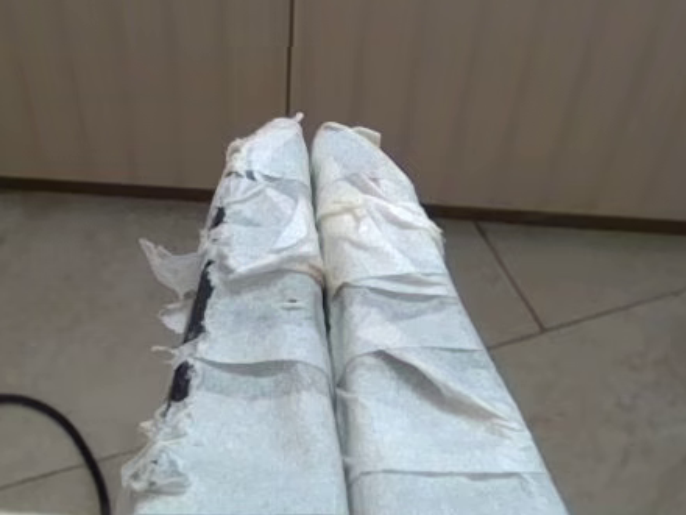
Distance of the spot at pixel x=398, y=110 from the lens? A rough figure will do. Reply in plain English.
It's about 93 cm away.
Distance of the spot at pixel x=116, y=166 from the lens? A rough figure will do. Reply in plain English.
It's about 101 cm away.
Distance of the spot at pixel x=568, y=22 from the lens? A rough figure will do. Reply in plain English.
It's about 85 cm away.
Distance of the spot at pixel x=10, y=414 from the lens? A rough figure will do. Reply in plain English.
It's about 91 cm away.
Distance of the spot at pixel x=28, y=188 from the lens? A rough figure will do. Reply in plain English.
It's about 108 cm away.
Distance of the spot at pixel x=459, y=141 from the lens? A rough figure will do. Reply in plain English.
It's about 96 cm away.
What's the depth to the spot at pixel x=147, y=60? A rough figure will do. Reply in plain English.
Around 89 cm.
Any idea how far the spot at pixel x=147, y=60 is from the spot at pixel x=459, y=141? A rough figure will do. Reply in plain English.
They're about 30 cm apart.
